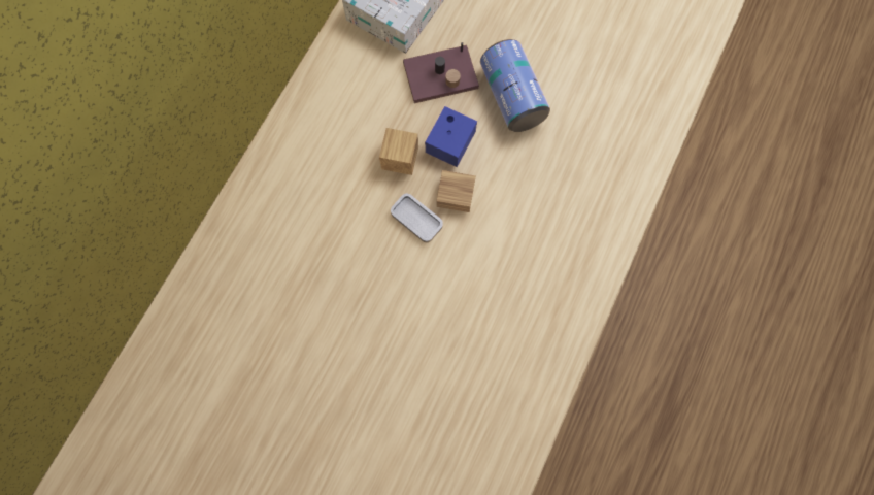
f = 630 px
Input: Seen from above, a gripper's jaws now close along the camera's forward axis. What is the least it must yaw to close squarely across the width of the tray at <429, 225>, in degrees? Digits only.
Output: 40
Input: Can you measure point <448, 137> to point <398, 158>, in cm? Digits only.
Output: 8
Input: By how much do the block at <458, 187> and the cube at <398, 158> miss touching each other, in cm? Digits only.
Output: 4
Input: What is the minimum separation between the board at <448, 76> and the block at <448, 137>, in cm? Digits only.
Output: 3
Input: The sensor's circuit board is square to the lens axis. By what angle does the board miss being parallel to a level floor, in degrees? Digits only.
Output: 15
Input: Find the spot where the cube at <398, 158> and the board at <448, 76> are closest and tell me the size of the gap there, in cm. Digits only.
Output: 7
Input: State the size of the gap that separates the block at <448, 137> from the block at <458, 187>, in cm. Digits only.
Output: 2
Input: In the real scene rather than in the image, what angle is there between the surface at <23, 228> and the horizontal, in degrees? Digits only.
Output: 90
